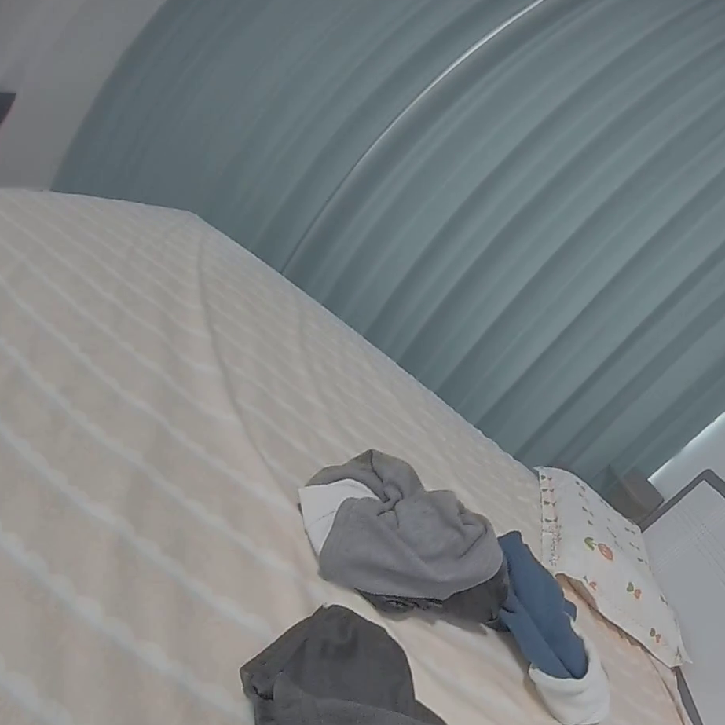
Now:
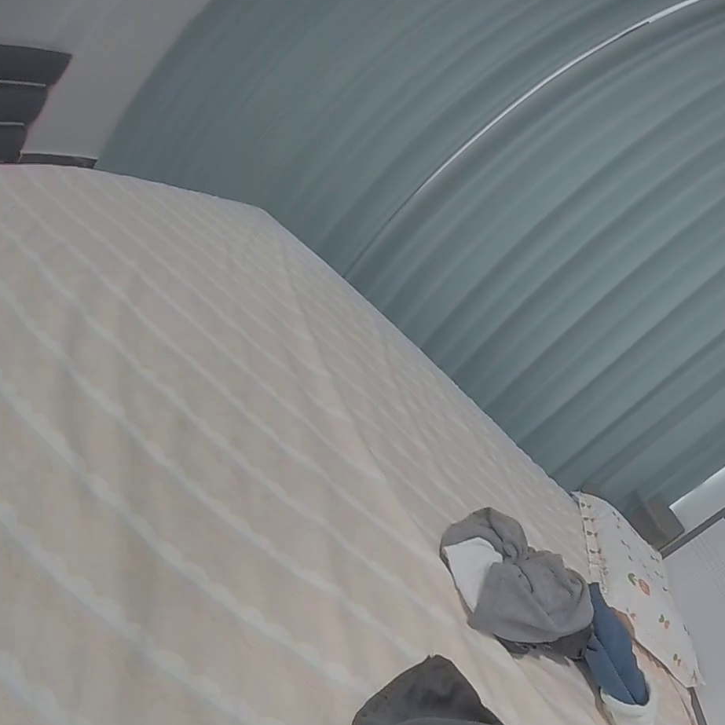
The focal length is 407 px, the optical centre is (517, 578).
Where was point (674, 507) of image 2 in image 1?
[653, 478]
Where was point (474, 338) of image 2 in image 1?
[418, 318]
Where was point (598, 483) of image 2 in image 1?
[569, 460]
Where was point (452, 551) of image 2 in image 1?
[308, 492]
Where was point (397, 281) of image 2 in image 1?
[336, 269]
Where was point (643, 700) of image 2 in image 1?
[580, 672]
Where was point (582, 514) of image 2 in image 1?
[540, 485]
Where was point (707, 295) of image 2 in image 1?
[661, 247]
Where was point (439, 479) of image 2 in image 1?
[330, 432]
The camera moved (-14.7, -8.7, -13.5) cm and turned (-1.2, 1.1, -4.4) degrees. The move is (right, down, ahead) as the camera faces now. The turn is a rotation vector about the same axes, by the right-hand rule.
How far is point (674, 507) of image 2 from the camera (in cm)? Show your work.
Same point in image 1: (653, 478)
Lens distortion: too large to triangulate
Depth ≈ 184.7 cm
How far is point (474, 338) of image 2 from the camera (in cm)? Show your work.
Same point in image 1: (418, 318)
Lens distortion: too large to triangulate
Depth ≈ 145.2 cm
